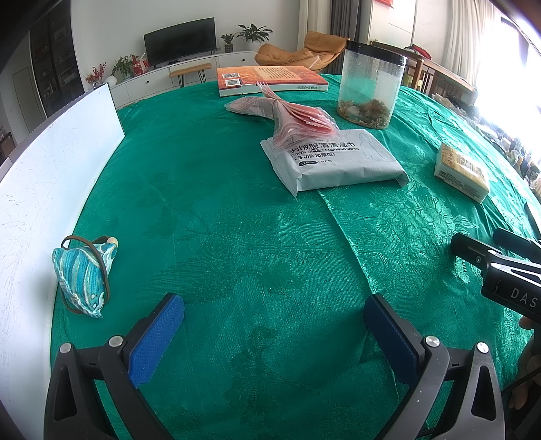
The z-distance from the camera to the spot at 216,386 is seventy-nine millimetres.
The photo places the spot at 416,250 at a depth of one hundred twenty-seven millimetres.
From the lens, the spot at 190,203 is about one hundred fifty-eight millimetres away.
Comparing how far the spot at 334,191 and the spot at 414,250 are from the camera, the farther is the spot at 334,191.
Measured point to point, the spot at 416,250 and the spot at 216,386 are one hundred fifty-five millimetres apart.
